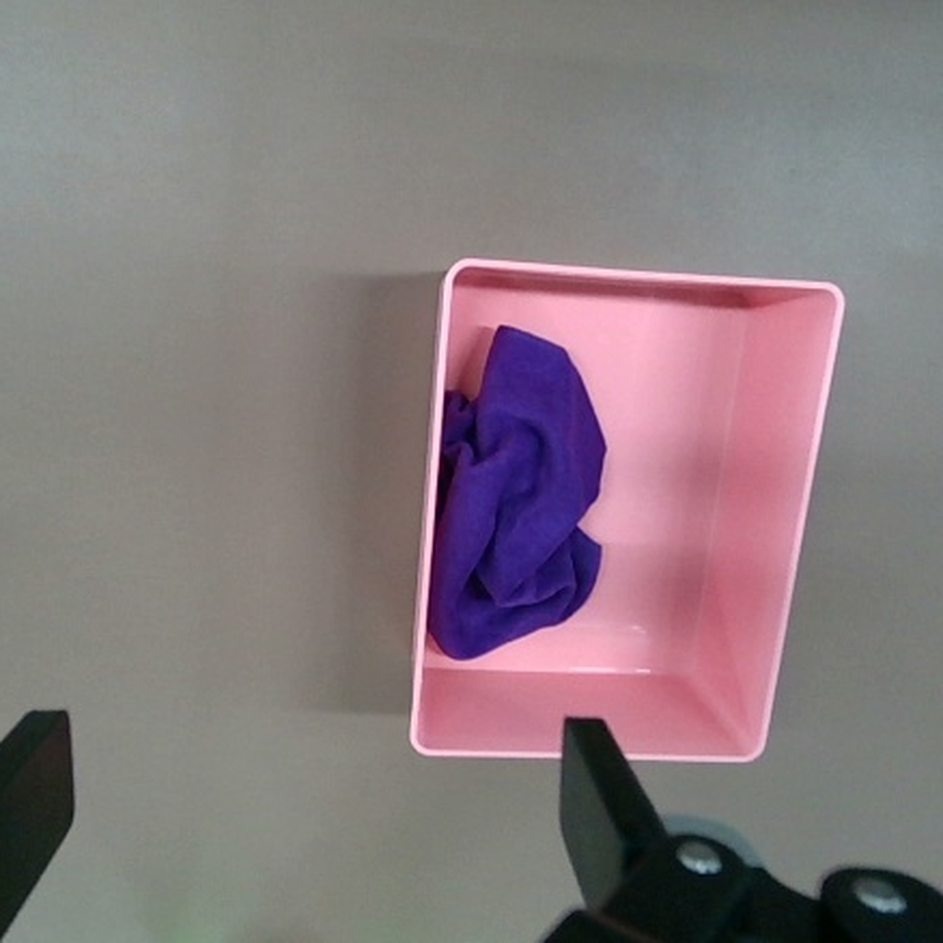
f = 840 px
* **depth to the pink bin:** 0.549 m.
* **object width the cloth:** 0.107 m.
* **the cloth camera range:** 0.576 m.
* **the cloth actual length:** 0.227 m.
